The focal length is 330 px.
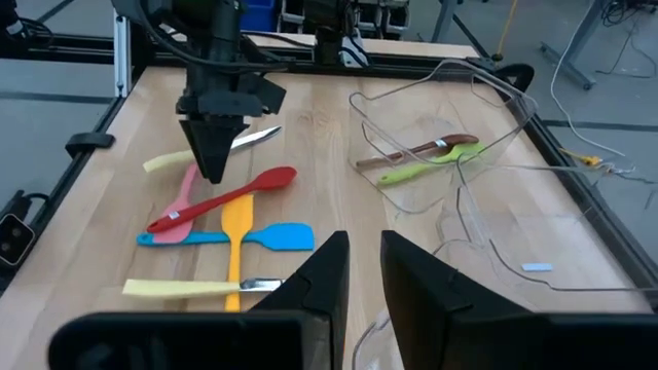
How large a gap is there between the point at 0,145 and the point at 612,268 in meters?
2.337

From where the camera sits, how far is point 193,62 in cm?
33.5

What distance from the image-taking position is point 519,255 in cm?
43.2

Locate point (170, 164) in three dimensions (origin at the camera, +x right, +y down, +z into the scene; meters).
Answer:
(-0.218, -0.032, 0.453)

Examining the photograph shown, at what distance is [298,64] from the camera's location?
0.677 meters

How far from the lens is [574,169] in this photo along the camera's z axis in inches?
20.64

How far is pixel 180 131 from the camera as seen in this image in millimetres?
534

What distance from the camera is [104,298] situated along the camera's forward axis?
0.344 metres

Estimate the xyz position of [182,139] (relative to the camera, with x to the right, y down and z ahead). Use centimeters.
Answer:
(-23.2, -7.7, 52.1)

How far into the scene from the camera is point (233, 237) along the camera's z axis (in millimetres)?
399

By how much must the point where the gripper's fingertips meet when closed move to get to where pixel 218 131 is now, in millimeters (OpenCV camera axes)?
(-133, -81, 255)

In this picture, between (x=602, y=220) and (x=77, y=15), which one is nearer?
(x=602, y=220)

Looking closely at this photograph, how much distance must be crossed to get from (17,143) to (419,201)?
2.062m

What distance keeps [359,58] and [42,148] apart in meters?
1.759

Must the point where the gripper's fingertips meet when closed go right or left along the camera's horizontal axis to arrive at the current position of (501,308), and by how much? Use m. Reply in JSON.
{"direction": "right", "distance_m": 0.020}

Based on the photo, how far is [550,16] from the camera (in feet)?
12.617

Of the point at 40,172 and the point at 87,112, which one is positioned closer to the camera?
the point at 40,172

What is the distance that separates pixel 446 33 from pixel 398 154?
2917mm

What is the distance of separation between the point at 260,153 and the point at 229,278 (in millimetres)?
212

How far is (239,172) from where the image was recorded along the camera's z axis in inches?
19.07

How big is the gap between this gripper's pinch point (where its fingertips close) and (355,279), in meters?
0.293

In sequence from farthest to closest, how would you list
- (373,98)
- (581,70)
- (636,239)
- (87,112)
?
(581,70), (87,112), (373,98), (636,239)

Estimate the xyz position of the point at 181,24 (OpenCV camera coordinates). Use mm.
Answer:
(-144, -158, 319)

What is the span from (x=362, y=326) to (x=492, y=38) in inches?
145.02

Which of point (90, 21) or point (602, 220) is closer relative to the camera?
point (602, 220)

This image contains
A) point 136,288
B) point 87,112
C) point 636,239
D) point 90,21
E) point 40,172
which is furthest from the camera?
point 90,21

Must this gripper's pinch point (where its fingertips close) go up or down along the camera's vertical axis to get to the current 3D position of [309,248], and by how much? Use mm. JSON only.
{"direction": "down", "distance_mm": 54}
